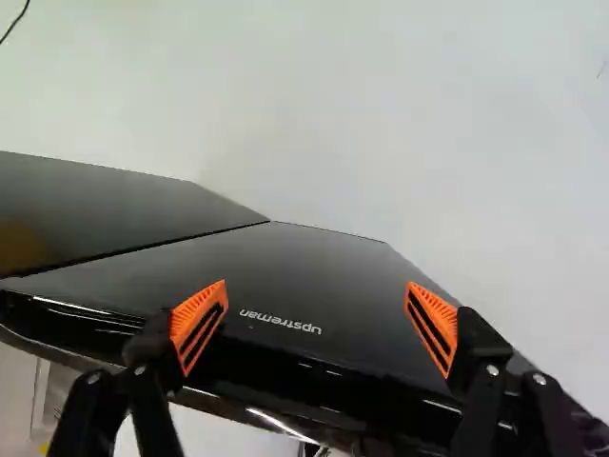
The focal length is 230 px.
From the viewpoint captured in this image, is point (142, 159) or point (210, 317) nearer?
point (210, 317)

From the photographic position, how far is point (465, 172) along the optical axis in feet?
2.734

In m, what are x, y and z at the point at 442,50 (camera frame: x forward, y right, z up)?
(0.787, 0.451, 0.661)

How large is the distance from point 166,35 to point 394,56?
0.900m

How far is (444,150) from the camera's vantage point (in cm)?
83.2

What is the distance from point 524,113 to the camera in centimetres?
78.5

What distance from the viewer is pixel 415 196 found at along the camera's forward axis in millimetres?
864

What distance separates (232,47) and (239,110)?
0.238 meters

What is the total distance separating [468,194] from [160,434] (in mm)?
1015

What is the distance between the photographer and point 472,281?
2.882ft

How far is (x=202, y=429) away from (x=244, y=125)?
1462 millimetres

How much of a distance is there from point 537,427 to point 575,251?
115.3cm

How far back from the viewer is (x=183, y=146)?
0.946m

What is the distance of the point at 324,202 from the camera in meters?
0.905

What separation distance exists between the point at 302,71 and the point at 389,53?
12.63 inches

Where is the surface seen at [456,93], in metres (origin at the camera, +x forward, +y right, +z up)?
(0.802, 0.507, 0.515)

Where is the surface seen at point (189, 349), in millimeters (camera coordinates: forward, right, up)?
(132, -72, -65)

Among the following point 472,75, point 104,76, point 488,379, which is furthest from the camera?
point 104,76

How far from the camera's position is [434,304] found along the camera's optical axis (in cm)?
14.5

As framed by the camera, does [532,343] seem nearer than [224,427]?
Yes

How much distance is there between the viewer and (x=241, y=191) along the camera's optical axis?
0.943 meters

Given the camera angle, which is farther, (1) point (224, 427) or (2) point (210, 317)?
(1) point (224, 427)

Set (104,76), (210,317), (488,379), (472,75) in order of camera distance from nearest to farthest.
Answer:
1. (488,379)
2. (210,317)
3. (472,75)
4. (104,76)
